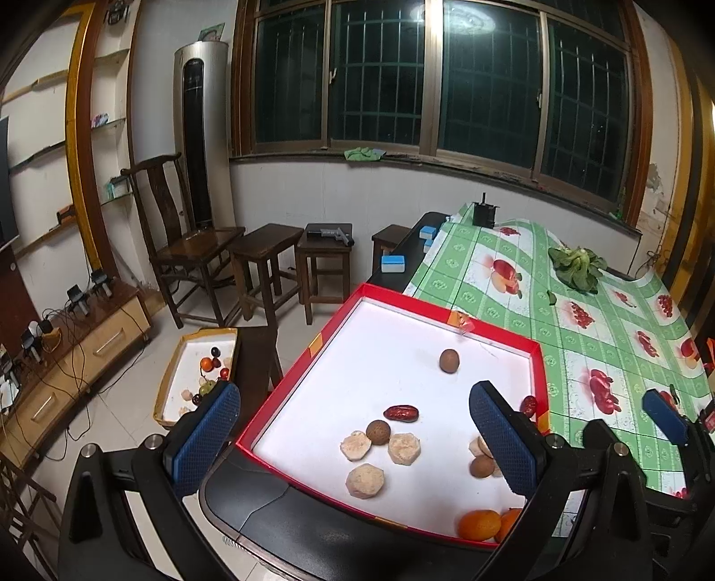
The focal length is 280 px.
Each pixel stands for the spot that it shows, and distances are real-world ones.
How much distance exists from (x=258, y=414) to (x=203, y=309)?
5.005ft

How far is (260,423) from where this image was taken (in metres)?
0.209

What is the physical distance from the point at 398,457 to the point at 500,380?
0.529 ft

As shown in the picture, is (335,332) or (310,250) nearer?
(335,332)

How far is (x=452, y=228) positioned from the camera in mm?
530

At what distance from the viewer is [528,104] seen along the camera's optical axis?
0.973 meters

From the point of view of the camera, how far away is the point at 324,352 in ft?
0.975

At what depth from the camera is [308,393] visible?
25.3 centimetres

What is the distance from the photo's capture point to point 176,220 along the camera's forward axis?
1.217 m

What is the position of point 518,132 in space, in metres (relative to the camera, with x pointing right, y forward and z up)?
(0.885, 1.086, 0.924)

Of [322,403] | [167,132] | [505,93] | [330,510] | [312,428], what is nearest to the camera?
[330,510]

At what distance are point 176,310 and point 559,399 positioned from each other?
5.538 feet

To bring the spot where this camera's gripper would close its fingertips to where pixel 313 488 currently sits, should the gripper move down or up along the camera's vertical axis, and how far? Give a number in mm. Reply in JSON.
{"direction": "down", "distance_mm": 111}

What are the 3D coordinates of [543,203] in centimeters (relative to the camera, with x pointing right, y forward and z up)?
(96.9, 110.8, 51.1)

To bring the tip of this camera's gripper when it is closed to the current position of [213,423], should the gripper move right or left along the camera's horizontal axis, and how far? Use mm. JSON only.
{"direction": "left", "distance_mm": 47}

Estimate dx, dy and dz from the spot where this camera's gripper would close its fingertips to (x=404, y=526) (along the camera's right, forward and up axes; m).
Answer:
(0.034, 0.009, -0.117)

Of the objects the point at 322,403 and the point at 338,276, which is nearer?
the point at 322,403

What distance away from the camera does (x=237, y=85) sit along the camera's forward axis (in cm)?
127.7

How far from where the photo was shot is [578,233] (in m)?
1.080

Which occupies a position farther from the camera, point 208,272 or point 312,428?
point 208,272

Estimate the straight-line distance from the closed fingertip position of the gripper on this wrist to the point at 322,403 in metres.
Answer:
0.133

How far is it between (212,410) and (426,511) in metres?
0.186

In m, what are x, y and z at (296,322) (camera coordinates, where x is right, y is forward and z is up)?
(-0.323, 1.506, -0.110)

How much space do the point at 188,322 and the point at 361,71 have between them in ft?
6.051

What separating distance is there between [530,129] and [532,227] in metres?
0.987

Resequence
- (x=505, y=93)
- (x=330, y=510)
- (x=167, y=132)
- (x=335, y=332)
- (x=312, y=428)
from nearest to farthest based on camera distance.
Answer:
(x=330, y=510)
(x=312, y=428)
(x=335, y=332)
(x=505, y=93)
(x=167, y=132)

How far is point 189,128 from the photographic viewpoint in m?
1.125
